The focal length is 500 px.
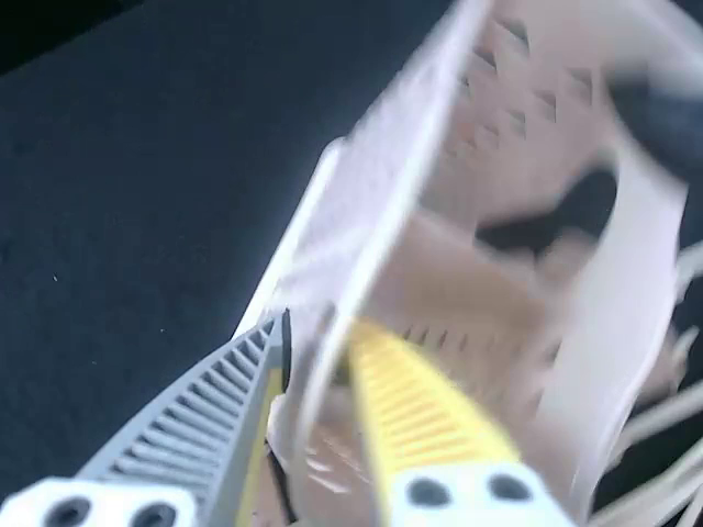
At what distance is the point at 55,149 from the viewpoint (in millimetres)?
369

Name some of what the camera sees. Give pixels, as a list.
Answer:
- basket [516, 220]

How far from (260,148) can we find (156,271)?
104 millimetres

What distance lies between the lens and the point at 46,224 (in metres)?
0.347

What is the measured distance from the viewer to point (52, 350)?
311mm

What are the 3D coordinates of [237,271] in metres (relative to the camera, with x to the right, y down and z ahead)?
(-0.062, 0.009, 0.306)

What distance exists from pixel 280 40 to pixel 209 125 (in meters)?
0.082

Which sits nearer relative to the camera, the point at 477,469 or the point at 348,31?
the point at 477,469

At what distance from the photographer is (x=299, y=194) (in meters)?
0.315

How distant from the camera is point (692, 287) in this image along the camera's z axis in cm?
25.5

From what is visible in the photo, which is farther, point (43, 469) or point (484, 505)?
point (43, 469)

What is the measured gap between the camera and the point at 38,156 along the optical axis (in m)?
0.370

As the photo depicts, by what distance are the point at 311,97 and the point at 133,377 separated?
0.689 ft

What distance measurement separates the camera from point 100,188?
0.348 m

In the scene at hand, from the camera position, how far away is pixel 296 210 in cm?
31.2

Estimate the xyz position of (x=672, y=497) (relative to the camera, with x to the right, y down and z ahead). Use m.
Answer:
(0.154, 0.111, 0.229)

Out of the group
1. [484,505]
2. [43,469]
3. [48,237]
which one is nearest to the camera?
[484,505]

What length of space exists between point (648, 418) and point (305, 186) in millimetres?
223
